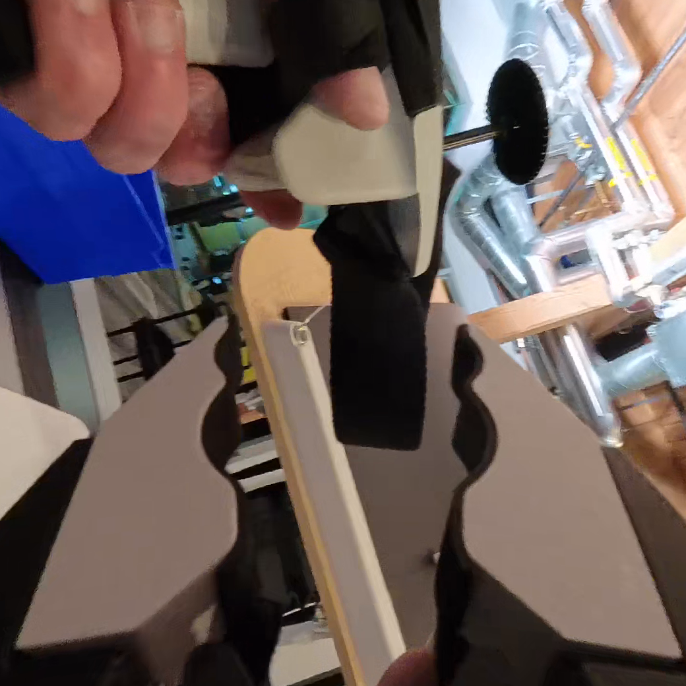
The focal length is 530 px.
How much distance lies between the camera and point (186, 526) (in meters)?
0.074

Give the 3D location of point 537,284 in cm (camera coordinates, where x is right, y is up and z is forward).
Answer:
(116.9, 33.3, 318.9)

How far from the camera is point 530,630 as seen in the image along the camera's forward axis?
6.2cm

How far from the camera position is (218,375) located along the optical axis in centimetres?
10.8

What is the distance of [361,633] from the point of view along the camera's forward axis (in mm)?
272

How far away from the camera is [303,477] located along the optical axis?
288 millimetres

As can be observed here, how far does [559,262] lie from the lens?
11.972 ft

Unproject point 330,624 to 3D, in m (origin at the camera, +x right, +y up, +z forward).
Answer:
(-0.006, -0.154, 0.280)

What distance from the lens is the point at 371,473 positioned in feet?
1.068

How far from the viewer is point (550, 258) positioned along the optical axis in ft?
10.717

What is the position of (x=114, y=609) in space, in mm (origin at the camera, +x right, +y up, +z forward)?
(-28, -33, 63)

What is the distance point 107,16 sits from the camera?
0.129 m
